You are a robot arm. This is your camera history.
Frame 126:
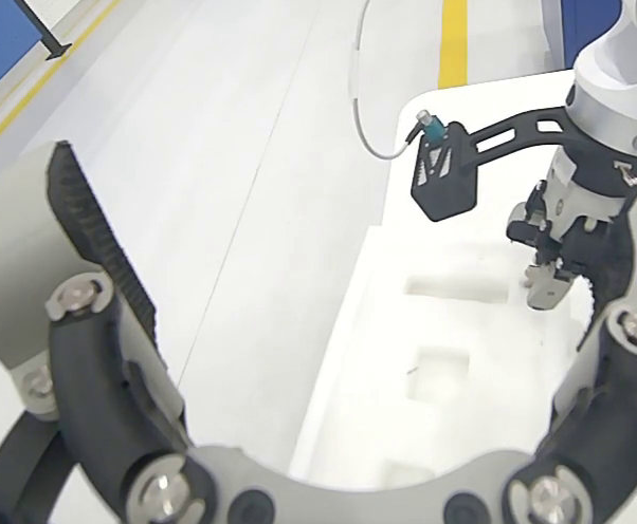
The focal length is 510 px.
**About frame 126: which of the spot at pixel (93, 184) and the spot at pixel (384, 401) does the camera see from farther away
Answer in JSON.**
{"result": "spot at pixel (93, 184)"}

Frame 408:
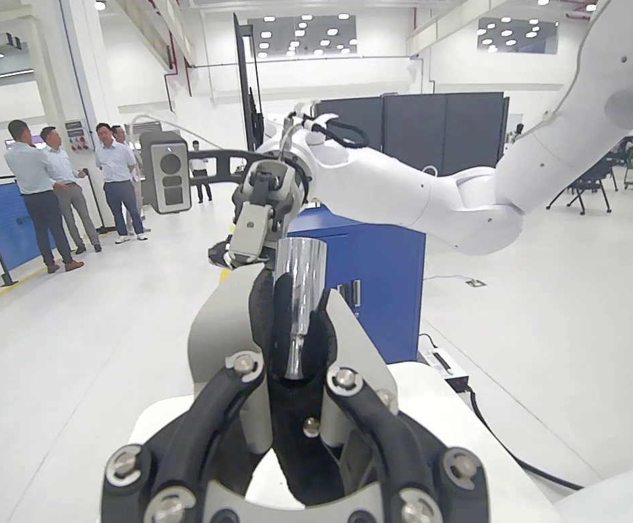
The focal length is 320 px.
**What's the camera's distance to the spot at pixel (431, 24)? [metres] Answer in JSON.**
{"result_m": 6.64}

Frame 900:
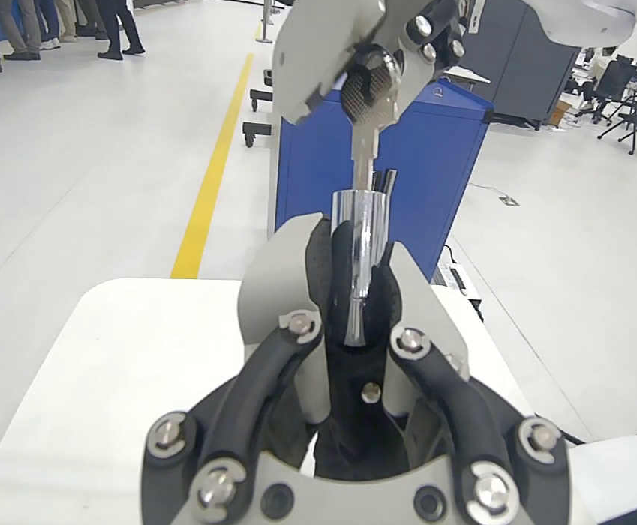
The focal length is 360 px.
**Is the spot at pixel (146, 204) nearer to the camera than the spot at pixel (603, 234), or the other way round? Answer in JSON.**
{"result": "spot at pixel (146, 204)"}

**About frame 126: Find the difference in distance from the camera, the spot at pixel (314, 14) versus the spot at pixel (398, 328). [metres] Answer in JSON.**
{"result_m": 1.75}

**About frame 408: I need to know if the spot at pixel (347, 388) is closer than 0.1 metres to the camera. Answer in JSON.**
{"result": true}

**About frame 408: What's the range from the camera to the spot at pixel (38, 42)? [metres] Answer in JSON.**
{"result_m": 4.24}

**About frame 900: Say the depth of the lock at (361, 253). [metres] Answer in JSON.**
{"result_m": 0.11}

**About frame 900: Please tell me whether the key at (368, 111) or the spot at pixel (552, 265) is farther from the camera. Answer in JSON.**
{"result": "spot at pixel (552, 265)"}

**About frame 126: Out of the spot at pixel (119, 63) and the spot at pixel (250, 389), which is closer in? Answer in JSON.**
{"result": "spot at pixel (250, 389)"}

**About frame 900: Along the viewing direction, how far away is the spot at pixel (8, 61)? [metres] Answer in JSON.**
{"result_m": 3.56}

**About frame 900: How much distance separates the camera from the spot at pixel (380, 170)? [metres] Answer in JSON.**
{"result_m": 1.06}

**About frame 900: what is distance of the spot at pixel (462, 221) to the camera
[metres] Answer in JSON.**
{"result_m": 2.18}

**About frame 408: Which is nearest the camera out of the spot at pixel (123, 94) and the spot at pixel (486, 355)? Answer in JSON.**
{"result": "spot at pixel (486, 355)"}

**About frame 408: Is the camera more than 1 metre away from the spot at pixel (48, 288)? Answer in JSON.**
{"result": true}

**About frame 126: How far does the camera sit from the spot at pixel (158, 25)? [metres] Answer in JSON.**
{"result_m": 2.87}

